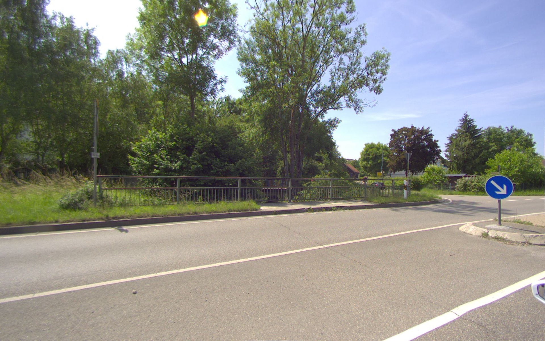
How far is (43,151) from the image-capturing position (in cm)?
1712

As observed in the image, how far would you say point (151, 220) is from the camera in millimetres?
7539

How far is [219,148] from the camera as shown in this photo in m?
12.7

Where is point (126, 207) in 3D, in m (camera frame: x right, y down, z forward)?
(-4.10, 0.94, 7.71)

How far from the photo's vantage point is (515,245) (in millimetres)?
5856

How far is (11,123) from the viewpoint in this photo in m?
15.0

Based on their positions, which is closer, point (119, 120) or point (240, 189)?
point (240, 189)

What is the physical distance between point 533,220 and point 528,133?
281ft

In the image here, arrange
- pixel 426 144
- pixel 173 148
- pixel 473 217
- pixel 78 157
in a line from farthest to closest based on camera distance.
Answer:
pixel 426 144, pixel 78 157, pixel 173 148, pixel 473 217

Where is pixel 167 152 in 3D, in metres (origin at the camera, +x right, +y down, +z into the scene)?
(-4.75, -0.87, 12.39)

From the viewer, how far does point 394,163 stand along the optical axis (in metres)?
59.5

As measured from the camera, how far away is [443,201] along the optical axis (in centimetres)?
1530

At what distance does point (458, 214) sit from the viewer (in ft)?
34.1

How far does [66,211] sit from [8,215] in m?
1.07

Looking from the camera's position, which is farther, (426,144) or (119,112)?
(426,144)

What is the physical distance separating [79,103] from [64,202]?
11231 mm

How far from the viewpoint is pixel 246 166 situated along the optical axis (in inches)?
541

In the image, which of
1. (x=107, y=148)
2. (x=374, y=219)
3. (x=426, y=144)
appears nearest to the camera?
(x=374, y=219)

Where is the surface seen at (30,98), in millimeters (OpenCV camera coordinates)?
(-11857, -3434, 13569)

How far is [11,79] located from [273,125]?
52.7 feet

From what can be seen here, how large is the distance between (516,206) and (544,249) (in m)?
10.1

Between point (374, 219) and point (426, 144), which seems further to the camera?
point (426, 144)

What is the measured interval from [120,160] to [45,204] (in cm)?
1447
